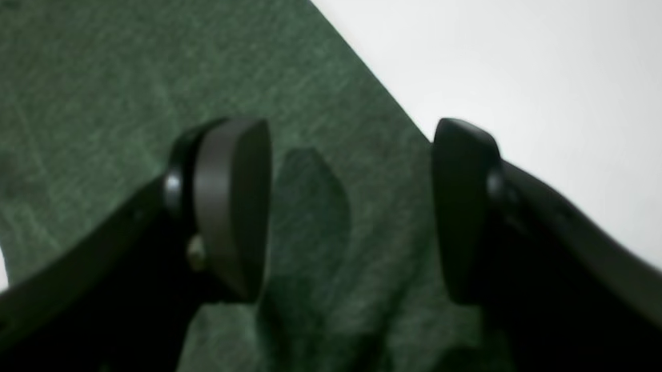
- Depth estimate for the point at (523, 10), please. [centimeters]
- 12.0 centimeters
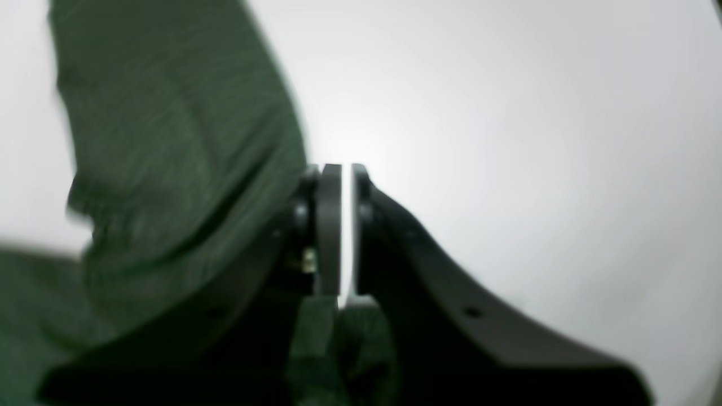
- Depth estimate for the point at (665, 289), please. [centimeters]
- 17.9 centimeters
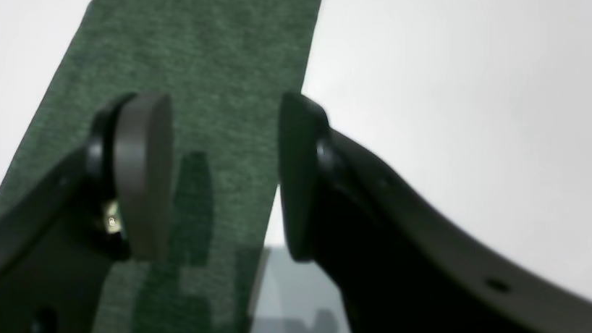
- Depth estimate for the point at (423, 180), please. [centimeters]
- 16.3 centimeters
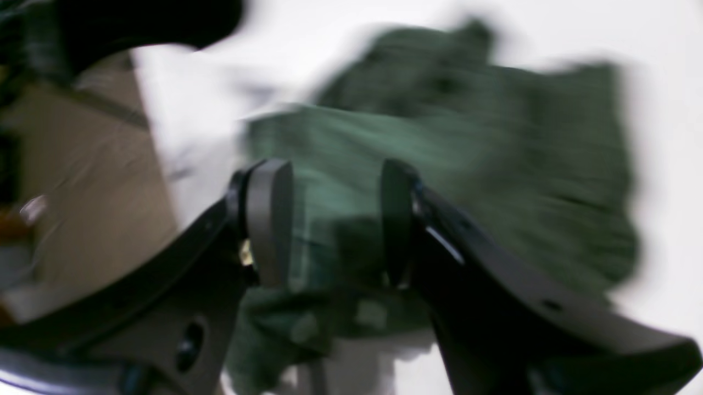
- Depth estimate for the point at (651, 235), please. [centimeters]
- 14.6 centimeters
